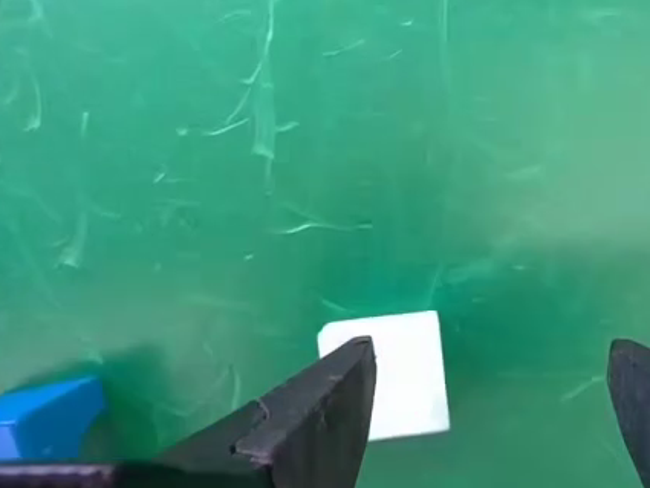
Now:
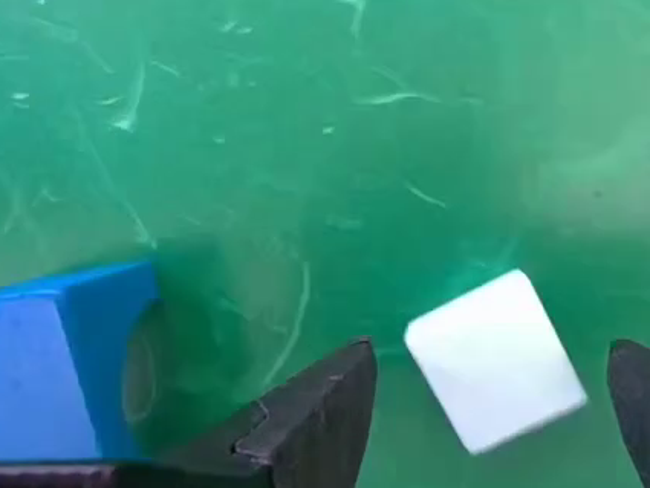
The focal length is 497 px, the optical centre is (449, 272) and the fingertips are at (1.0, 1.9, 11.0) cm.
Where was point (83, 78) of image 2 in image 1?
[34, 226]
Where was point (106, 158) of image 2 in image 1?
[55, 289]
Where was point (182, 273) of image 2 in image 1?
[126, 384]
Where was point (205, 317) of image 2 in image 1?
[149, 423]
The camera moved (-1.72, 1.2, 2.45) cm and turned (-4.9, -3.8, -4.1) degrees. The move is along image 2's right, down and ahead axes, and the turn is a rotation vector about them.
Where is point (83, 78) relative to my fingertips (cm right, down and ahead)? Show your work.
Match in image 1: (34, 226)
Lens distortion: small
Without the rotation = (34, 226) rotated by (4.9, 3.8, 4.1) degrees = (88, 159)
Shift in y = 159 - 78 = 81 px
Pixels from centre = 159 - 272 = -113 px
Depth = (focal length × move down - pixels from centre × move ahead) / shift = (497 × 1.2 - (-113) × 2.45) / 81 = (596.4 - (-276.85)) / 81 = 873.25 / 81 = 10.8 cm
Right of the camera ≈ -8.1 cm
Down from the camera ≈ -4.3 cm
From the fingertips = (right, down, depth) - fingertips = (-8.1, -4.3, 10.8) - (1.0, 1.9, 11.0) = (-9.1, -6.2, -0.2) cm
Between the fingers? no
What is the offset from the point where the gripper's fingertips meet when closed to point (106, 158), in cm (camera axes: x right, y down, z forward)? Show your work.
Match in image 1: (55, 289)
Lens distortion: small
Without the rotation = (55, 289) rotated by (4.9, 3.8, 4.1) degrees = (106, 221)
Shift in y = 221 - 158 = 63 px
Pixels from centre = 221 - 272 = -51 px
Depth = (focal length × move down - pixels from centre × move ahead) / shift = (497 × 1.2 - (-51) × 2.45) / 63 = (596.4 - (-124.95)) / 63 = 721.35 / 63 = 11.5 cm
Right of the camera ≈ -8.1 cm
Down from the camera ≈ -2.7 cm
From the fingertips = (right, down, depth) - fingertips = (-8.1, -2.7, 11.5) - (1.0, 1.9, 11.0) = (-9.1, -4.6, 0.5) cm
Between the fingers? no
